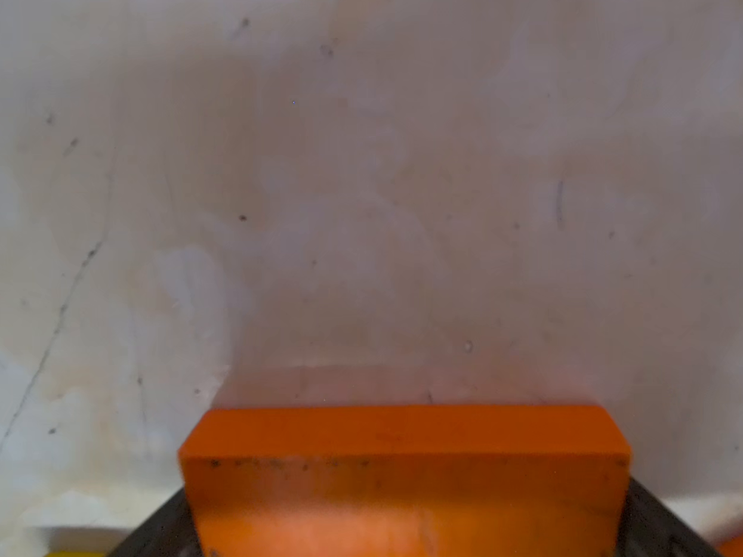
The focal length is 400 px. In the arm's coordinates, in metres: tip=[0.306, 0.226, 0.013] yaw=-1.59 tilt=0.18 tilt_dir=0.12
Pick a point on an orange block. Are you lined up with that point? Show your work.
Orange block: pixel (404, 483)
Spot straight below the gripper: (398, 509)
Gap right in the image ≈ 0.001 m
Gap up in the image ≈ 0.018 m
Image right, in the arm's axes = (cos(yaw), sin(yaw)) = (cos(-1.59), sin(-1.59)) = (-0.019, -1.000)
Image up, in the arm's axes = (-sin(yaw), cos(yaw)) = (1.000, -0.019)
Move = gap right × image right + gap up × image up = 0.001 × (-0.019, -1.000) + 0.018 × (1.000, -0.019) = (0.018, -0.001) m
New position = tip + move = (0.306, 0.226) + (0.018, -0.001) = (0.324, 0.225) m
Distance to move = √(0.018² + (-0.001)²) = 0.018 m
Lined up (within 0.02 m)? 0.018 < 0.02, so yes
